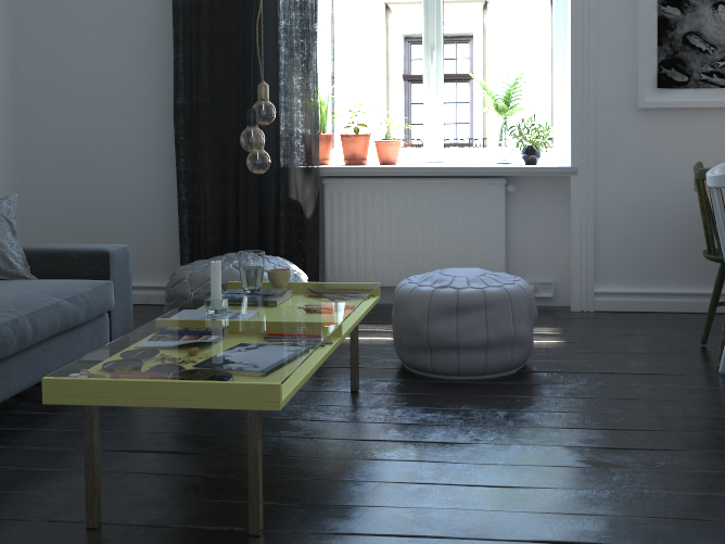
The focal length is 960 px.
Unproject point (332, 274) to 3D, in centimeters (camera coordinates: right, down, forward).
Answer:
(-16, 1, 532)

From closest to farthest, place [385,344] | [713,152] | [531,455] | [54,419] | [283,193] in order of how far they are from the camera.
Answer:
[531,455], [54,419], [385,344], [713,152], [283,193]

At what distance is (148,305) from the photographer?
549cm

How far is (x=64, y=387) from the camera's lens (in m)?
2.45

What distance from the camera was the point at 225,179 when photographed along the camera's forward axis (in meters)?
5.18

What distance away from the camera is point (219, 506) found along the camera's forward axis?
8.77ft

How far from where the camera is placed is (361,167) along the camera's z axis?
5.14 meters

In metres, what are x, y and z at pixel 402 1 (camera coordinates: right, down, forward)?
(0.23, -1.58, 5.47)

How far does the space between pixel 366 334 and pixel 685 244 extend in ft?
5.74

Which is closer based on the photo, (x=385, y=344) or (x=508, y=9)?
(x=385, y=344)

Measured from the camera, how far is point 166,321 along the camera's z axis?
382 inches

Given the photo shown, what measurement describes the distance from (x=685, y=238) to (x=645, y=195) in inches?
12.0

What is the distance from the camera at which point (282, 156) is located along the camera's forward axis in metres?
5.13

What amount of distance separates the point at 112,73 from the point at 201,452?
2.95 metres

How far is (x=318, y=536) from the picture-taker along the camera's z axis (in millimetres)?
2467

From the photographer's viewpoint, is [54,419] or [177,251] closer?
[54,419]

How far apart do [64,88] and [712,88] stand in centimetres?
355

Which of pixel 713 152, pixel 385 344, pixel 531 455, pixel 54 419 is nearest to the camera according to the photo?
pixel 531 455

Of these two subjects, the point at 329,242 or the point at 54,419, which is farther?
the point at 329,242

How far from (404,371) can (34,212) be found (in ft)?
8.85

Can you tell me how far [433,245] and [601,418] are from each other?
205cm

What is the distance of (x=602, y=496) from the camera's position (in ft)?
8.66

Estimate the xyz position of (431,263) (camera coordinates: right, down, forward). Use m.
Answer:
(0.38, -0.05, 5.21)
